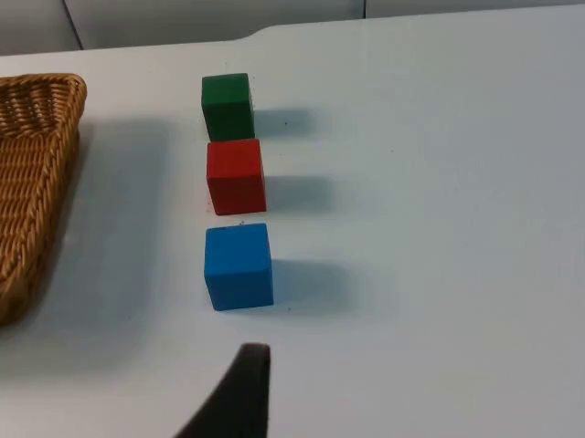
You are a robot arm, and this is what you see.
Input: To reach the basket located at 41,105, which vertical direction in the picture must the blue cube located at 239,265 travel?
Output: up
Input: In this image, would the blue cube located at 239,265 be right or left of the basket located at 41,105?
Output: right
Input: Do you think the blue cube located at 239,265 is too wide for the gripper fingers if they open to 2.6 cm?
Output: yep
